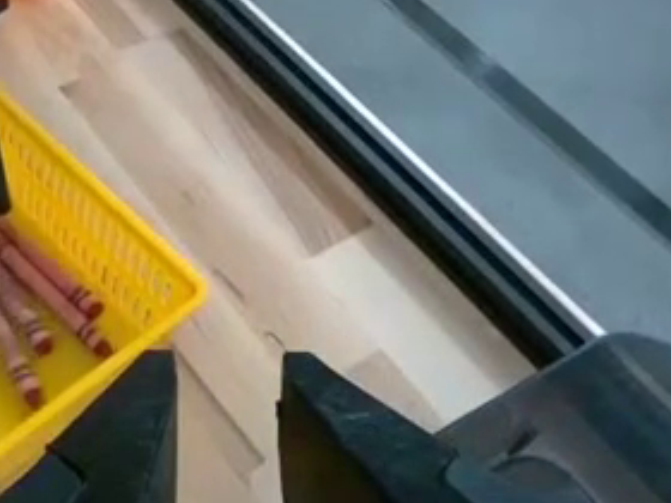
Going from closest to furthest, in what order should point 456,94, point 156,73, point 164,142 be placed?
1. point 164,142
2. point 156,73
3. point 456,94

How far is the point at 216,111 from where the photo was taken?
420mm

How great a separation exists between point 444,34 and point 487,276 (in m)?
1.614

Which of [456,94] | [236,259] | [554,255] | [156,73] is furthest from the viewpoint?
[456,94]

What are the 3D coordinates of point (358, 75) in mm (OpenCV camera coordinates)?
(41, -382, 1744)

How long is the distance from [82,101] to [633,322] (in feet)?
4.197

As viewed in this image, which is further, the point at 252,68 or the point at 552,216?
the point at 552,216

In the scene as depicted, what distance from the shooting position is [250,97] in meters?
0.431

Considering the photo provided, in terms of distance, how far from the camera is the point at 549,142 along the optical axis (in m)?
1.738

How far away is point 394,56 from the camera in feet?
5.929

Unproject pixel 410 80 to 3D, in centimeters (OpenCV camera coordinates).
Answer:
(15.3, -37.1, 176.7)

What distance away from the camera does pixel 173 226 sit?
14.49 inches

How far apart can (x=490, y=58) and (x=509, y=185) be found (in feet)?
1.248

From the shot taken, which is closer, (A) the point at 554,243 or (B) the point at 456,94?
(A) the point at 554,243

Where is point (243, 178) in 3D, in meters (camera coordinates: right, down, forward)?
(-0.048, -0.037, 0.396)

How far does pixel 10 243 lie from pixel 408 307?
7.21 inches

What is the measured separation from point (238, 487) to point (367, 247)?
0.136m

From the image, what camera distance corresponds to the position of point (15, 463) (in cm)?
27.5

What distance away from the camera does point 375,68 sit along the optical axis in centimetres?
177.1

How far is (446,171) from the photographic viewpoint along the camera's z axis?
162.2 centimetres

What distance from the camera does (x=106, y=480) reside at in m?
0.066

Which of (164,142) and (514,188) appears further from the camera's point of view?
(514,188)

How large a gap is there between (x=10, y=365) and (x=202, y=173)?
142mm
